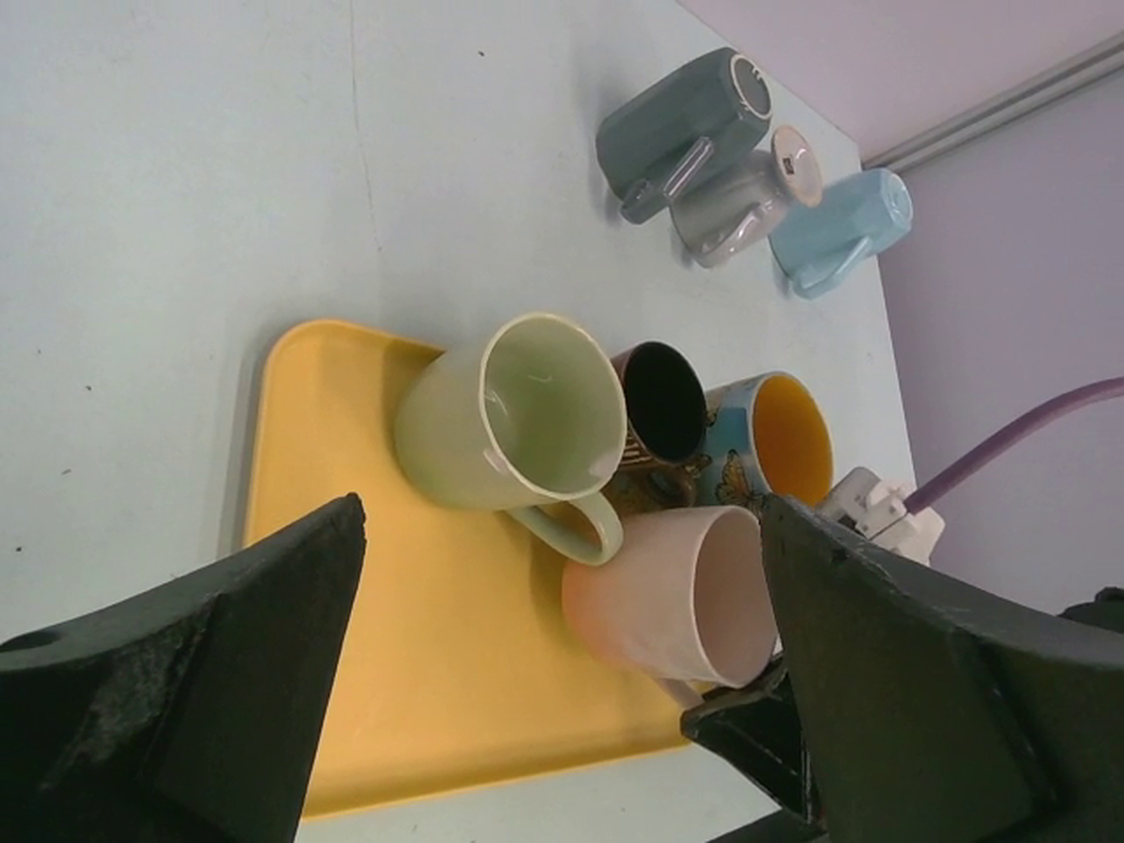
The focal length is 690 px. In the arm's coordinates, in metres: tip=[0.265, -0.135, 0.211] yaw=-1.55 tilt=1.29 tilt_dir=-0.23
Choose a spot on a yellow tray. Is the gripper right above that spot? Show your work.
Yellow tray: at (466, 685)
Spot straight below the gripper: (262, 578)
Offset right in the image ≈ 0.107 m
Offset up in the image ≈ -0.046 m
Image right, in the arm's axes = (cos(yaw), sin(yaw)) = (cos(-1.55), sin(-1.55)) = (0.021, -1.000)
Image up, in the arm's axes = (-sin(yaw), cos(yaw)) = (1.000, 0.021)
Move = offset right × image right + offset up × image up = 0.107 × (0.021, -1.000) + (-0.046) × (1.000, 0.021) = (-0.044, -0.108) m
Goal = tip + move = (0.265, -0.135) + (-0.044, -0.108) = (0.221, -0.243) m
Distance to move = √((-0.044)² + (-0.108)²) = 0.117 m
Lined up (within 0.02 m)? 0.117 ≥ 0.02, so no
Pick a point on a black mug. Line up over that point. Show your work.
Black mug: at (705, 115)
Spot straight below the gripper: (262, 578)
Offset right in the image ≈ 0.215 m
Offset up in the image ≈ 0.310 m
Image right, in the arm's axes = (cos(yaw), sin(yaw)) = (cos(-1.55), sin(-1.55)) = (0.021, -1.000)
Image up, in the arm's axes = (-sin(yaw), cos(yaw)) = (1.000, 0.021)
Move = offset right × image right + offset up × image up = 0.215 × (0.021, -1.000) + 0.310 × (1.000, 0.021) = (0.315, -0.208) m
Goal = tip + move = (0.265, -0.135) + (0.315, -0.208) = (0.580, -0.343) m
Distance to move = √(0.315² + (-0.208)²) = 0.377 m
Lined up before moving (within 0.02 m)? 0.377 ≥ 0.02, so no
